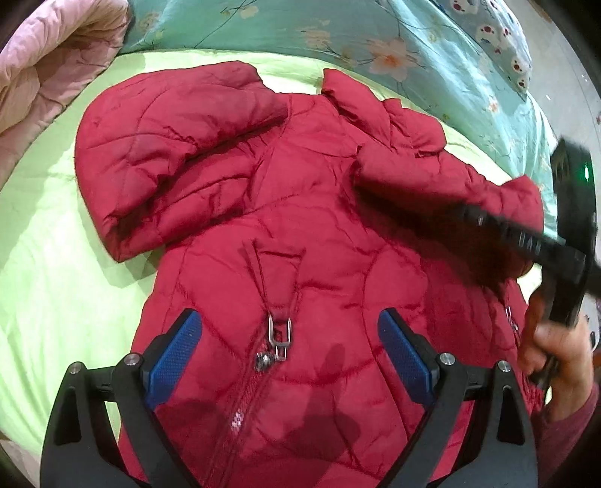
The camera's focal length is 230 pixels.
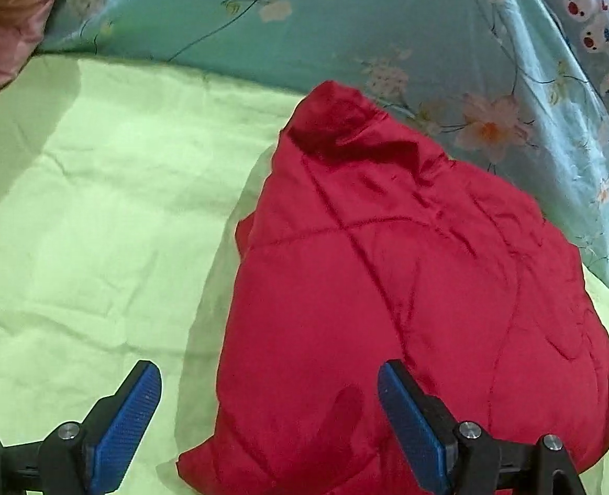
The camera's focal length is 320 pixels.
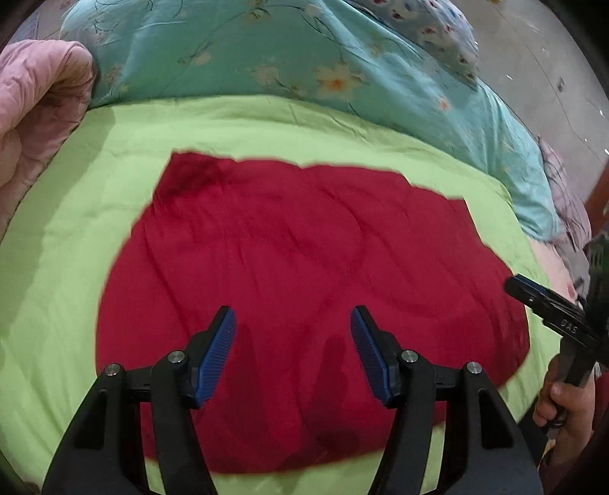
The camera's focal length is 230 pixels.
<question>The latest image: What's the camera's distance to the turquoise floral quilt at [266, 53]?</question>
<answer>roughly 345 mm</answer>
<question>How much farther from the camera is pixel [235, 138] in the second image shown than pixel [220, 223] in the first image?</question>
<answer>119 mm</answer>
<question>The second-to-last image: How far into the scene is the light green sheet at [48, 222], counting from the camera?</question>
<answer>roughly 184 mm</answer>
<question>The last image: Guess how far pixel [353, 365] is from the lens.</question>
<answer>roughly 128 mm</answer>
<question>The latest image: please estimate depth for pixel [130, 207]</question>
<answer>roughly 260 mm</answer>
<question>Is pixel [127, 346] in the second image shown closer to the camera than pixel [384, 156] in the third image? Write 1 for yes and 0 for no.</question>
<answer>1</answer>
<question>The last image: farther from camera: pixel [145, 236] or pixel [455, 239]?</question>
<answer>pixel [455, 239]</answer>
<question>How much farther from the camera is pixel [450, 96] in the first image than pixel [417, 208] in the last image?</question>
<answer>101 mm</answer>
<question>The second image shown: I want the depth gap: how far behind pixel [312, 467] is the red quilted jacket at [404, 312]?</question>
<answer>roughly 49 mm</answer>
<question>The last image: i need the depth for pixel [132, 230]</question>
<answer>roughly 165 mm</answer>
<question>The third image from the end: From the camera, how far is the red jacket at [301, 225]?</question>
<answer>roughly 186 mm</answer>
